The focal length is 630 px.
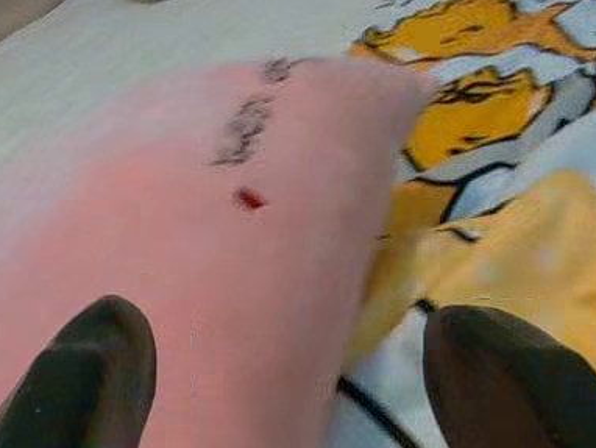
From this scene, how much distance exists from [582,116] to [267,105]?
253mm

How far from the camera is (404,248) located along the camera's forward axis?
0.29m

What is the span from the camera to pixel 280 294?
0.20m

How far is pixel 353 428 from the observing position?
0.728ft

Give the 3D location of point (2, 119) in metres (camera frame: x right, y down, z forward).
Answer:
(-0.382, -0.135, 0.798)

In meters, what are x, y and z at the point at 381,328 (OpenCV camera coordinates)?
(0.032, 0.041, 0.252)

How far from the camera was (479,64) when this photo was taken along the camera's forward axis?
539 mm

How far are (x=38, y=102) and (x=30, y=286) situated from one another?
678 mm

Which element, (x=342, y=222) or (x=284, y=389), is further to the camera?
(x=342, y=222)

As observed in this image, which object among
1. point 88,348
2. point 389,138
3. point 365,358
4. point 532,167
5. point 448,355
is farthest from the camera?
point 532,167

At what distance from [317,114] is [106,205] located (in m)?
0.10

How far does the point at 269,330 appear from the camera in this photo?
7.59 inches

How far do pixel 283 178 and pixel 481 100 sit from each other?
0.29 meters

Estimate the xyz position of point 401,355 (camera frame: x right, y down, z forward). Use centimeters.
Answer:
(3.7, 4.9, 23.5)

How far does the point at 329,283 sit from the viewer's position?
0.23 metres

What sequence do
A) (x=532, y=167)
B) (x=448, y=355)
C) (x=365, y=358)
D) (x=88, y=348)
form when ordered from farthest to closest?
1. (x=532, y=167)
2. (x=365, y=358)
3. (x=448, y=355)
4. (x=88, y=348)

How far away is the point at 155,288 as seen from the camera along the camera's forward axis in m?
0.20

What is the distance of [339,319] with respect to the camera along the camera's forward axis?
0.23 metres

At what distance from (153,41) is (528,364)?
88.7 cm

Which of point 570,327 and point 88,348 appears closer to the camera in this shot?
point 88,348

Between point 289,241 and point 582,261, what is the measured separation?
107mm

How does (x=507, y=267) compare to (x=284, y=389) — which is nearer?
(x=284, y=389)

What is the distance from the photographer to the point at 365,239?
0.854ft
